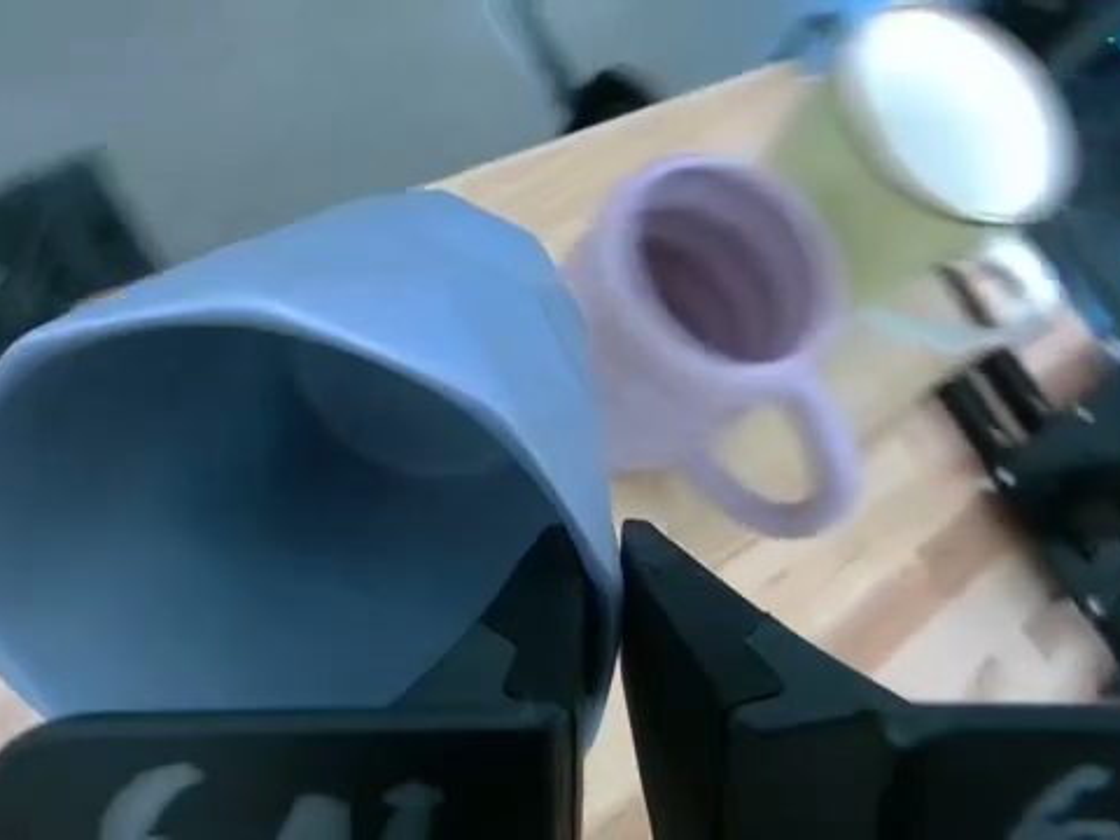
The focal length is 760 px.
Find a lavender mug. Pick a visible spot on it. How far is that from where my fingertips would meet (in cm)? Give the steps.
Where the fingertips would meet: at (596, 560), depth ~ 11.0 cm
Lavender mug: at (701, 267), depth ~ 28.5 cm
Forward = object depth - fingertip depth = 28.5 - 11.0 = 17.5 cm
Right of the fingertips ~ 5.6 cm
Down from the fingertips ~ -8.0 cm
Straight-line distance = sqrt(forward**2 + right**2 + down**2) = sqrt(17.5**2 + 5.6**2 + (-8.0)**2) = 20.0 cm
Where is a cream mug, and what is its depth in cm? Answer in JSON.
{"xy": [925, 148], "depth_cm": 25.7}
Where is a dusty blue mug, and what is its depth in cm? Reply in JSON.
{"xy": [271, 453], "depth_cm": 16.6}
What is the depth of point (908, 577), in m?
0.53
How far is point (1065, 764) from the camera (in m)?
0.04
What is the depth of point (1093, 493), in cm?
53.2
